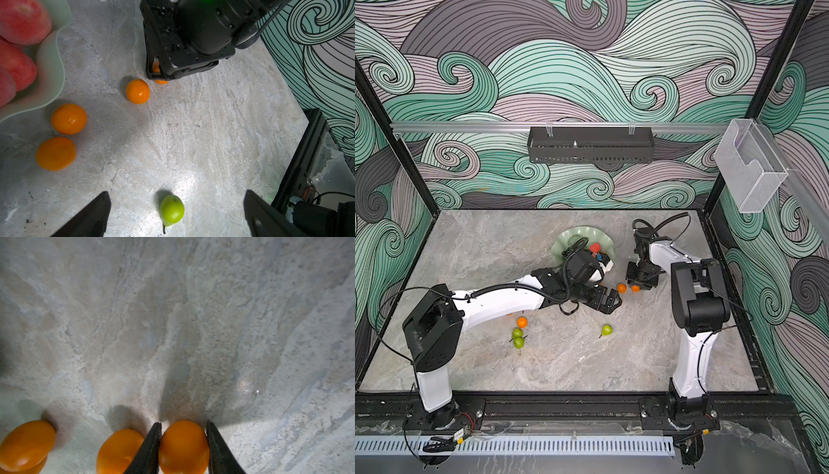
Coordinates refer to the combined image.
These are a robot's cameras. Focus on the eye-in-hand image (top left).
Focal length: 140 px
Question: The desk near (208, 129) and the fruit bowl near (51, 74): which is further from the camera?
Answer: the desk

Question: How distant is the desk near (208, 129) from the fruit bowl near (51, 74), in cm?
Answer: roughly 22 cm

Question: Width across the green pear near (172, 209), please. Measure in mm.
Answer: roughly 32 mm

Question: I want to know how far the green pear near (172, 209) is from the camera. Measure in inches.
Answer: roughly 7 in

